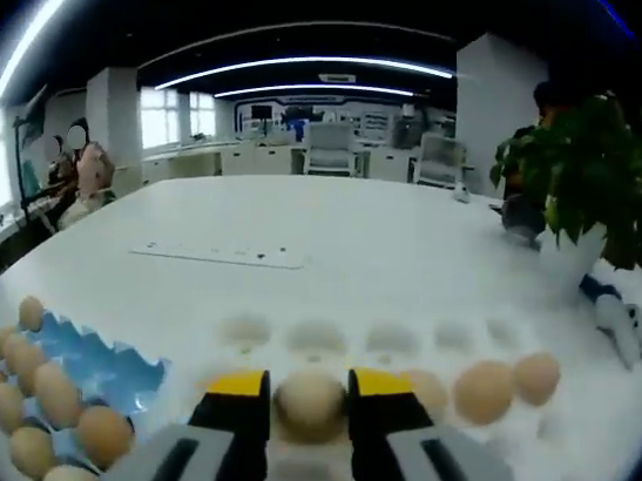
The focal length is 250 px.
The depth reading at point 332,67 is 4.87 m.
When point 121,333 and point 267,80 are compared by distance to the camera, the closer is point 121,333.
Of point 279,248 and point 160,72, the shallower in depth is point 279,248.
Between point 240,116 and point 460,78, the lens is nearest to point 460,78.
